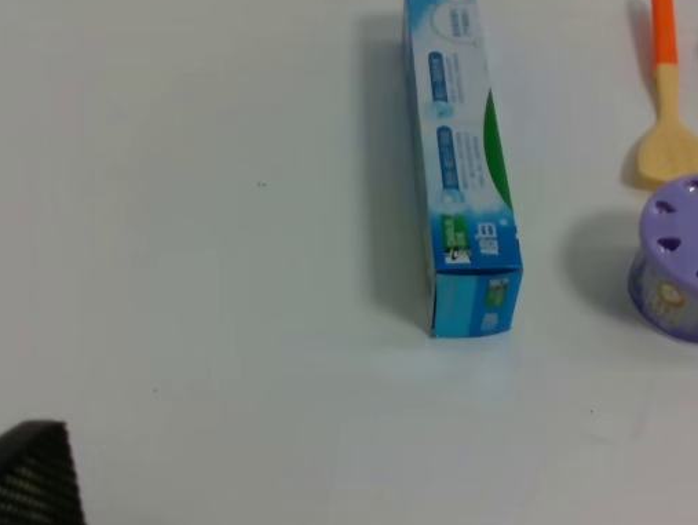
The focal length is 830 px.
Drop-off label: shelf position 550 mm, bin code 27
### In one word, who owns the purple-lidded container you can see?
Unknown

### Can you tell how far the blue-green toothpaste box at (460, 152) is from the camera? Tell me briefly.
Roughly 0.437 meters.

### closer one? point (357, 510) / point (415, 86)
Tell me briefly.
Going with point (357, 510).

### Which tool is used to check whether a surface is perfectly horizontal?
A spirit level

### I'd like to know the distance between the blue-green toothpaste box at (460, 152) and point (222, 255). Answer in a sentence.
I get 0.143 meters.

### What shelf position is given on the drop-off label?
550 mm

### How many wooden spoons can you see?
Just one

### Estimate the camera's range to point (395, 13). Tell me briefly.
0.592 meters or so.

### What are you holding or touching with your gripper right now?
Nothing

